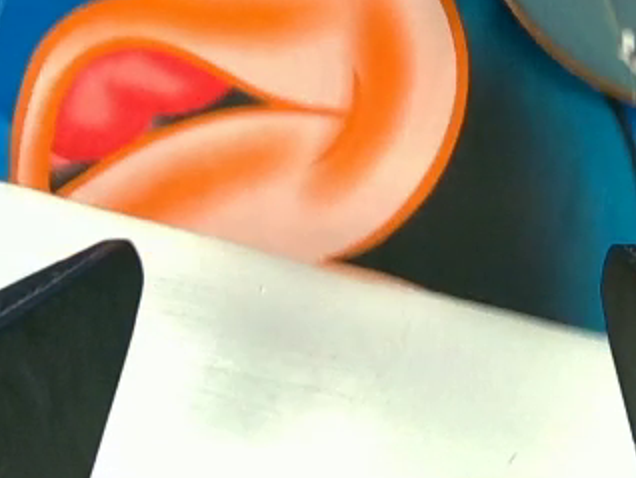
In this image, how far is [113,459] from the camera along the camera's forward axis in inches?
13.23

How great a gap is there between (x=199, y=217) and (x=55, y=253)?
0.058m

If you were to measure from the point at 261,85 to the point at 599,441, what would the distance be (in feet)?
0.711

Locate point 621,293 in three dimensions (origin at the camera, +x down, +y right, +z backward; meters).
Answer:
(0.010, 0.053, -0.134)

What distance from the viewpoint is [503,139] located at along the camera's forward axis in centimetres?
32.7

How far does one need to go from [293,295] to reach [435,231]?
0.214 feet

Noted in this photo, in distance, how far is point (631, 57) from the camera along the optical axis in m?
0.309

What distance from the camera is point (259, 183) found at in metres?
0.324

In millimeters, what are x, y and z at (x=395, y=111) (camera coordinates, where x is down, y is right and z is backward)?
(-54, 33, -323)

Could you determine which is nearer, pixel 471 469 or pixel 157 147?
pixel 157 147

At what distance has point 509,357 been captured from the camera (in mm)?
342

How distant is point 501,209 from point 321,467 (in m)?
0.134

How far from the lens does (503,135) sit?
12.85 inches

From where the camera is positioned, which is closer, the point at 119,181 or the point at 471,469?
the point at 119,181

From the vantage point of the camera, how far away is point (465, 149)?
0.326 metres

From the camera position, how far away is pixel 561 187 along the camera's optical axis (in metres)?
0.330

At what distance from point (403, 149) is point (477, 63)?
0.159 feet

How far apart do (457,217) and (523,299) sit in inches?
1.83

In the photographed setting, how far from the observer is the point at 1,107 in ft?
1.031

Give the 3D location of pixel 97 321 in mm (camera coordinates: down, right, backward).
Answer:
(13, -36, -135)

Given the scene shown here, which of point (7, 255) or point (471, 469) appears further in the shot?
point (471, 469)
